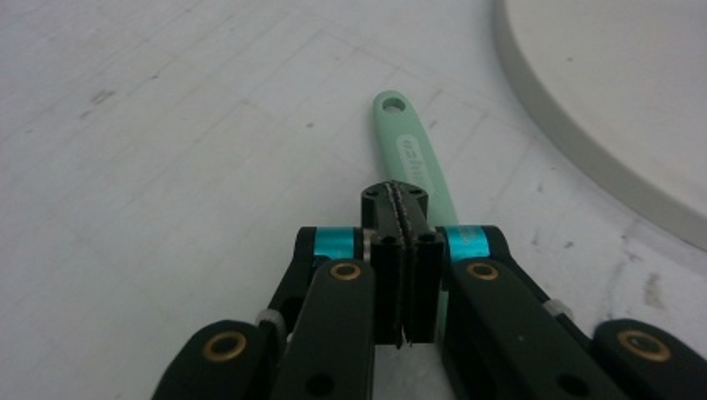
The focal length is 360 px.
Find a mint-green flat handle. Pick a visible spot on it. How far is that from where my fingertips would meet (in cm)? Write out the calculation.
Where the fingertips would meet: at (382, 220), depth: about 11.2 cm
Mint-green flat handle: at (412, 154), depth: about 12.3 cm
Ahead = object depth - fingertip depth = 12.3 - 11.2 = 1.1 cm
Right of the fingertips: about 1.1 cm
Down from the fingertips: about -2.2 cm
Total distance = sqrt(ahead^2 + right^2 + down^2) = sqrt(1.1^2 + 1.1^2 + (-2.2)^2) = 2.7 cm
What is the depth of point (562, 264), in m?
0.11
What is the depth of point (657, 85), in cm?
12.7
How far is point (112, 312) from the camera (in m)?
0.10
